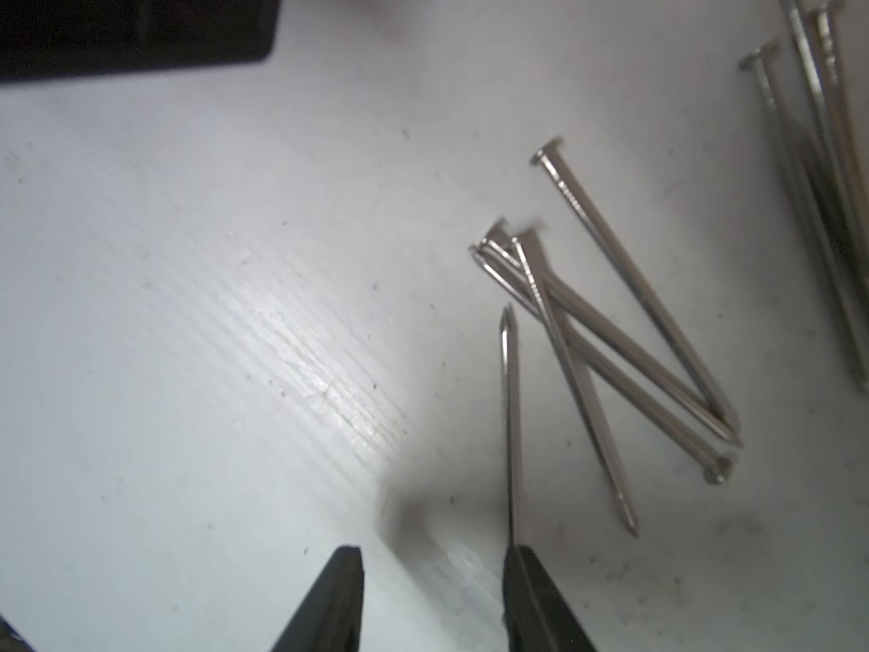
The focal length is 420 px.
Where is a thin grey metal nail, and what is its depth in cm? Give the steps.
Pixel: (546, 158)
Endpoints: (543, 147), (718, 416)
Apparent size = √((718 - 543)² + (416 - 147)²) = 321 px
True size ≈ 7.0 cm
Distance from the camera = focal length × true size / apparent size = 420 × 7.0 / 321 = 9.2 cm
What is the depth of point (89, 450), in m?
0.115
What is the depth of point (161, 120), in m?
0.099
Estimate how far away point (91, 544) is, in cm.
11.9
